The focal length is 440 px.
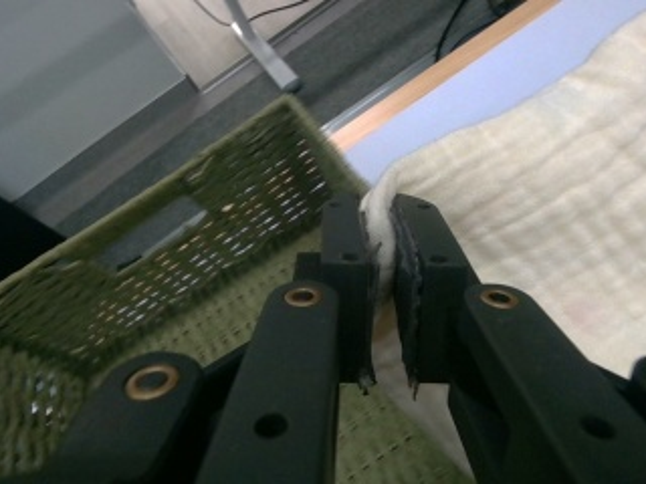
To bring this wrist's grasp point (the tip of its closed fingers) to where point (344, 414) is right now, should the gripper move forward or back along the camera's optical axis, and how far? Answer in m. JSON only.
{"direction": "forward", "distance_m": 0.173}

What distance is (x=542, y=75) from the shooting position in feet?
1.182

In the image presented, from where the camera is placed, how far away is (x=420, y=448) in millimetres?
259

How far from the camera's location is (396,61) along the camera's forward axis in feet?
4.516

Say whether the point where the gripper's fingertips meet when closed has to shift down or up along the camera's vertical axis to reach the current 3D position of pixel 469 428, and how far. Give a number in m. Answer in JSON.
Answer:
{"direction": "down", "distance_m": 0.030}

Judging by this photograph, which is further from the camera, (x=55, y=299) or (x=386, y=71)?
(x=386, y=71)

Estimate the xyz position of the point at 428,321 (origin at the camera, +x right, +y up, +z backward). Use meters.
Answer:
(0.021, -0.016, -0.085)

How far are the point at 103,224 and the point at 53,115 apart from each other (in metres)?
1.427

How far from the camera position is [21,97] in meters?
1.370

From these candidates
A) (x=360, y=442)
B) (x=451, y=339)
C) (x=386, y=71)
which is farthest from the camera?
(x=386, y=71)

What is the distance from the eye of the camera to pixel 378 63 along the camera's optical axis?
139.4 centimetres

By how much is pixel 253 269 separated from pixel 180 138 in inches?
49.95

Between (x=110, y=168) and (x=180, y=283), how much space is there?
1348mm

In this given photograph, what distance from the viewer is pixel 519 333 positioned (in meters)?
0.067

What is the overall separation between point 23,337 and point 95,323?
0.151 feet

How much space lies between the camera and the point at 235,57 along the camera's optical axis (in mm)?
1625

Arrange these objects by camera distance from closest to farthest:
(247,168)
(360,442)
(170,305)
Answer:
(360,442) < (247,168) < (170,305)

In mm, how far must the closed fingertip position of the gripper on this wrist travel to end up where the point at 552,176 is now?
113

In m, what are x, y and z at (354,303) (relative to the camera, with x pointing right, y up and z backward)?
(0.006, -0.012, -0.087)

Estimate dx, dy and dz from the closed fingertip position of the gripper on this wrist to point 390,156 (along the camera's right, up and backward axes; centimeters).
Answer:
(4.3, 7.6, -26.5)

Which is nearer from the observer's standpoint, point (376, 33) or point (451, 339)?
point (451, 339)

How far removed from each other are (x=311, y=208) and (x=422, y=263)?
283 mm

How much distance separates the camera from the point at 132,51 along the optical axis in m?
1.430

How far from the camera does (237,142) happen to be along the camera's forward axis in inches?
11.22

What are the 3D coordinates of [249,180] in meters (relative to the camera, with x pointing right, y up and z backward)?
(-0.051, 0.043, -0.312)

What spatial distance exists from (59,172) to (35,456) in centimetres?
155.8
